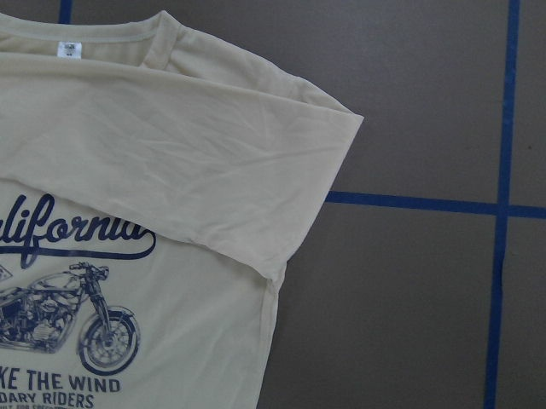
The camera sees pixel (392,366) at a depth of 13.2 inches.
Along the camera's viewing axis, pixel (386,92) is 13.7 inches out.
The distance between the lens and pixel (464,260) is 13.4 inches.
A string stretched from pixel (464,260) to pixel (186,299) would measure 9.5 inches.
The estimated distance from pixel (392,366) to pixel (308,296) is 3.6 inches.
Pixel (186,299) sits 13.0 inches from the camera.
